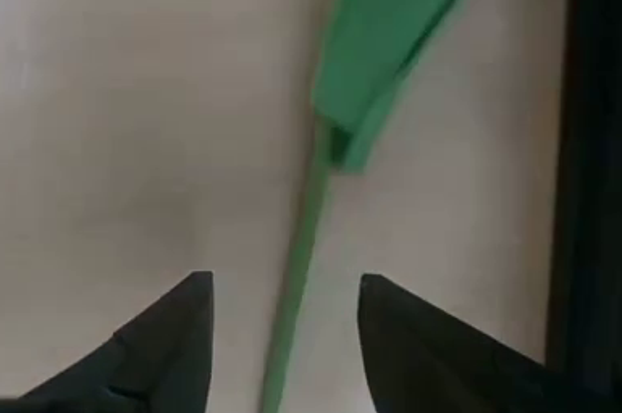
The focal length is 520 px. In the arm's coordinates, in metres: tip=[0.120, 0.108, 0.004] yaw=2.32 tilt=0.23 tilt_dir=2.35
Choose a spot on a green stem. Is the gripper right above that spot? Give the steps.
Green stem: at (289, 296)
Going straight down, the gripper lands at: (265, 256)
Gap right in the image ≈ 0.006 m
Gap up in the image ≈ -0.011 m
Image right, in the arm's axes = (cos(yaw), sin(yaw)) = (cos(2.32), sin(2.32)) = (-0.681, 0.732)
Image up, in the arm's axes = (-sin(yaw), cos(yaw)) = (-0.732, -0.681)
Move = gap right * image right + gap up * image up = 0.006 * (-0.681, 0.732) + (-0.011) * (-0.732, -0.681) = (0.004, 0.012) m
New position = tip + move = (0.120, 0.108) + (0.004, 0.012) = (0.124, 0.120) m
Length of the move = sqrt(0.004^2 + 0.012^2) = 0.013 m
Lined up (within 0.02 m)? 0.013 < 0.02, so yes
